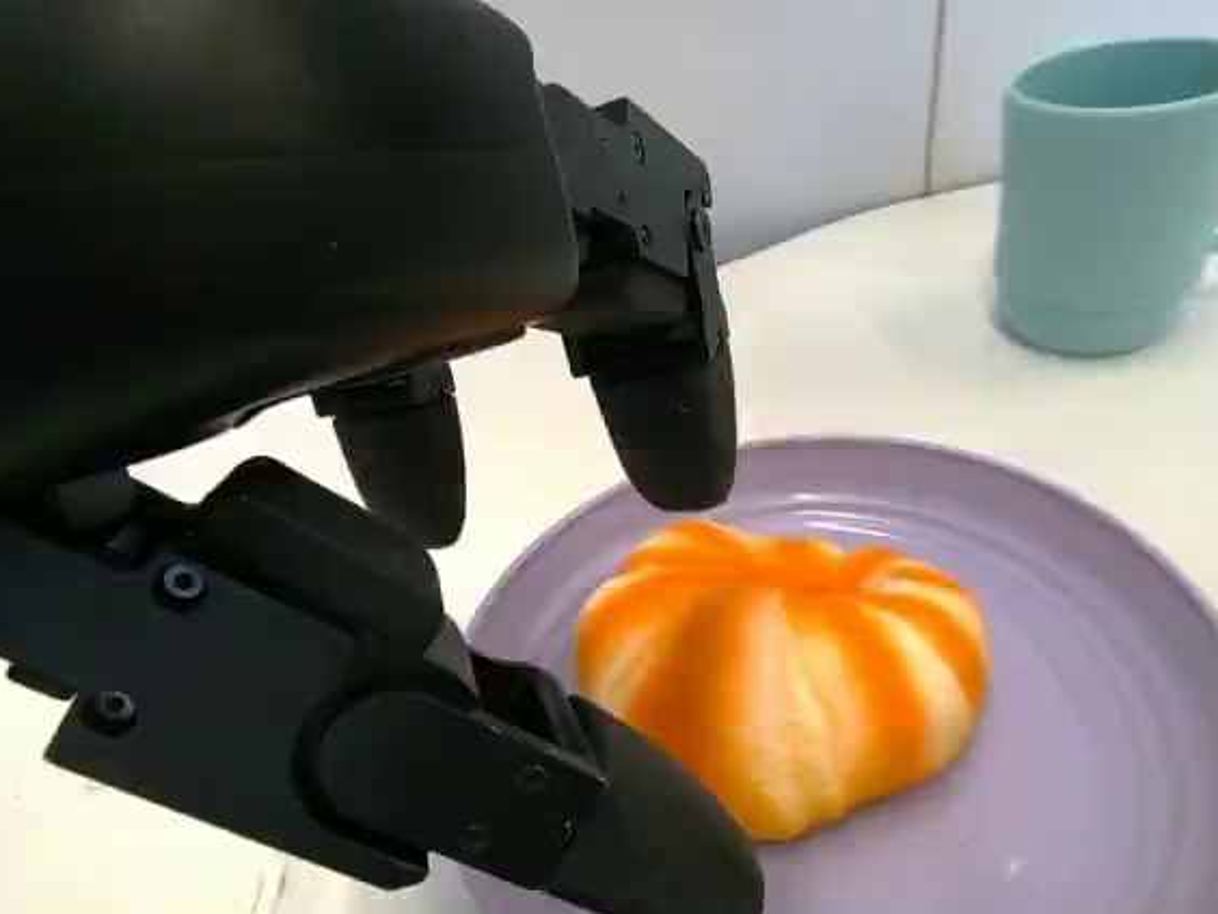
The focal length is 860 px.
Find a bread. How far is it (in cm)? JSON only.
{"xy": [795, 673], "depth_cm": 19.5}
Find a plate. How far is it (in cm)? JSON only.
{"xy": [1098, 867], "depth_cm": 19.2}
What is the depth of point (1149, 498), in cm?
28.0
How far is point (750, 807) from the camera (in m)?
0.20
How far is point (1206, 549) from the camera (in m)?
0.26
